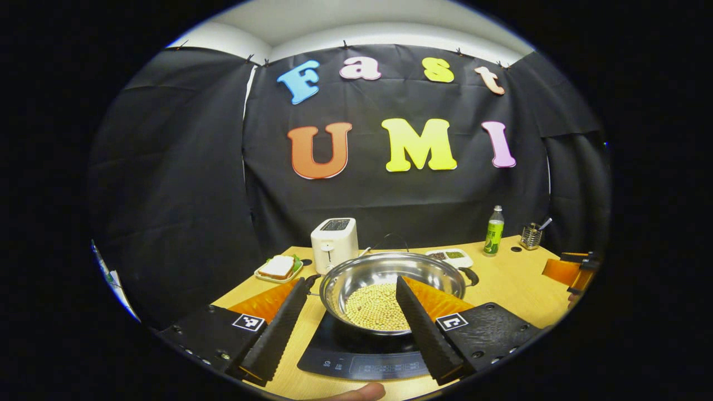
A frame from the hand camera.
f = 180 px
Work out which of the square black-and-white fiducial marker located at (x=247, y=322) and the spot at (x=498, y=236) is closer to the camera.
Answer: It's the square black-and-white fiducial marker located at (x=247, y=322).
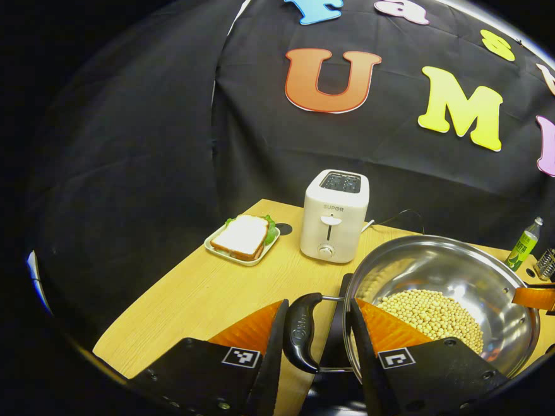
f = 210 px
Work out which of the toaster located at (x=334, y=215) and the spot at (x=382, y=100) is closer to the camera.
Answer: It's the toaster located at (x=334, y=215).
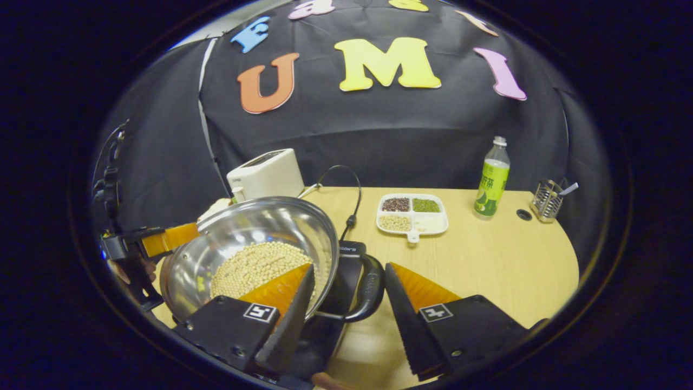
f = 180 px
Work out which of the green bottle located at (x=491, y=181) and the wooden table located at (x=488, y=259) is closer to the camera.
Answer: It's the wooden table.
